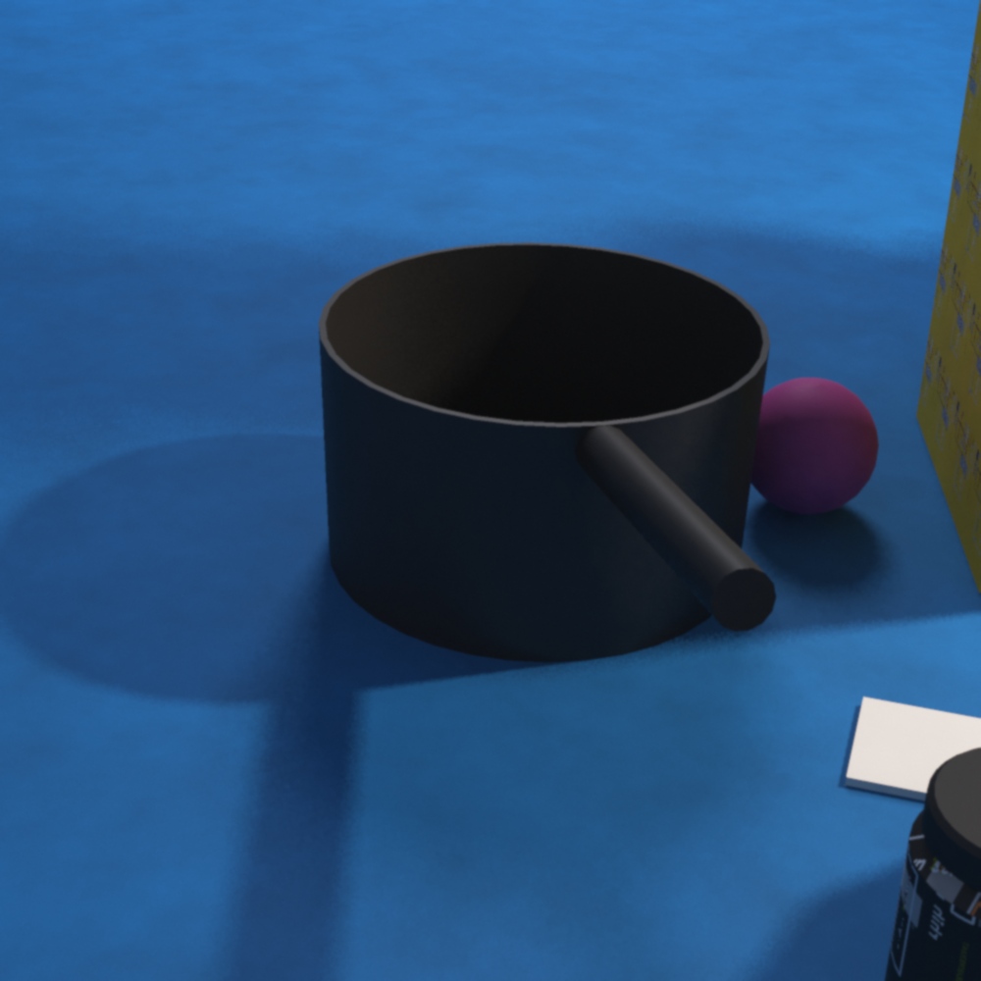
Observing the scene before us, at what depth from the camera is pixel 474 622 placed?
80.1cm

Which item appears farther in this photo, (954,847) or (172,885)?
(172,885)

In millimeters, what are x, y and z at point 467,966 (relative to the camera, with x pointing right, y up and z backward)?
(-8, -163, -643)

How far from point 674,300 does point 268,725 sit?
297 millimetres

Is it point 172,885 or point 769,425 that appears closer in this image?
point 172,885

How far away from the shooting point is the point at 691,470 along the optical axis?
0.783 metres

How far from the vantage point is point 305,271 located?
118.4 centimetres

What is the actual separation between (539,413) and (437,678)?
211mm

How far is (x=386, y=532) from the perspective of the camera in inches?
31.68

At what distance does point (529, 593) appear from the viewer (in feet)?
2.589

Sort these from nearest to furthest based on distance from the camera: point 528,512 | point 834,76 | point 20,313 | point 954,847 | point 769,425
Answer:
point 954,847
point 528,512
point 769,425
point 20,313
point 834,76

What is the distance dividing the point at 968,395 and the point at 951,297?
71 millimetres

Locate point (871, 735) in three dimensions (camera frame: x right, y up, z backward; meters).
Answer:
(0.154, -0.099, -0.760)

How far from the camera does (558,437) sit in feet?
2.464

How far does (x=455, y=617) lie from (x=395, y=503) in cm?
5.6

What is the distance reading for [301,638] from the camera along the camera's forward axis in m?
0.818

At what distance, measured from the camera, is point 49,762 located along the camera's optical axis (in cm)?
73.6
